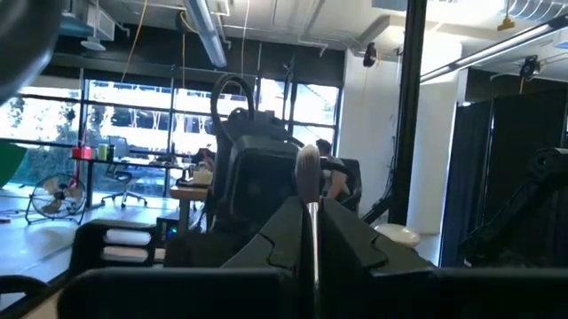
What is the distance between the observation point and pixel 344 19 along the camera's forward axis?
3.651 m

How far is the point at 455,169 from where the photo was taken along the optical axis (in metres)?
2.897

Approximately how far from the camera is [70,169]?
3855 mm

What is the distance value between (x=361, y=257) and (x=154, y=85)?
181.54 inches

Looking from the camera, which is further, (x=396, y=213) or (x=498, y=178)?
(x=498, y=178)

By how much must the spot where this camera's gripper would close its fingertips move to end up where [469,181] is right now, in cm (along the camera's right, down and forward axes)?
(171.6, 15.9, 258.2)

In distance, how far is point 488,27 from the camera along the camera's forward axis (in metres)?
3.362

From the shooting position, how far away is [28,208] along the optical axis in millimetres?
3361

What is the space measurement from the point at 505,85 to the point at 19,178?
6.819 metres

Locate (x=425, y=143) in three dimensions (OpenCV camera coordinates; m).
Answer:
(1.889, -0.262, 3.879)

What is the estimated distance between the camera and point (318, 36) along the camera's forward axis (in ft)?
13.498

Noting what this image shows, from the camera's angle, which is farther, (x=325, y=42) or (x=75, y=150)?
(x=325, y=42)

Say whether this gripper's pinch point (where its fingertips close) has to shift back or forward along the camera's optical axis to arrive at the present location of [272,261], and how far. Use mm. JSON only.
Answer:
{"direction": "back", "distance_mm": 48}

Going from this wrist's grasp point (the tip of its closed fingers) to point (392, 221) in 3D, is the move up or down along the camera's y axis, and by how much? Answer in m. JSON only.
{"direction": "down", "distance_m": 0.123}

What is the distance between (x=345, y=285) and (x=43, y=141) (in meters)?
5.036

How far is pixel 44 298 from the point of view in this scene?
20.67 inches

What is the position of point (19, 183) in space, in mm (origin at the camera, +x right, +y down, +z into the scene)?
(-3537, 285, 3770)

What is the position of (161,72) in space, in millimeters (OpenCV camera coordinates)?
(-1801, -1302, 4125)

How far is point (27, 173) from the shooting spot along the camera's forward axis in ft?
12.443

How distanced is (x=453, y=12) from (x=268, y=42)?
2457 millimetres

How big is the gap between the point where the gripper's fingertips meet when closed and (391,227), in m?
0.568

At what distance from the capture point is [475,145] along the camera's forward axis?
2675mm

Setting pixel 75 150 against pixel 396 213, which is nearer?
pixel 396 213

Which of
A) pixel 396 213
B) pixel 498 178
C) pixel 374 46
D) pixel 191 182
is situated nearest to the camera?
pixel 396 213

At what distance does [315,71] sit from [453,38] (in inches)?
74.28

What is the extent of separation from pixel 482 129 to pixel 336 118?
201.8 cm

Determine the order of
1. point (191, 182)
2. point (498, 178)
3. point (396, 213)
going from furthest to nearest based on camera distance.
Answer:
point (498, 178)
point (191, 182)
point (396, 213)
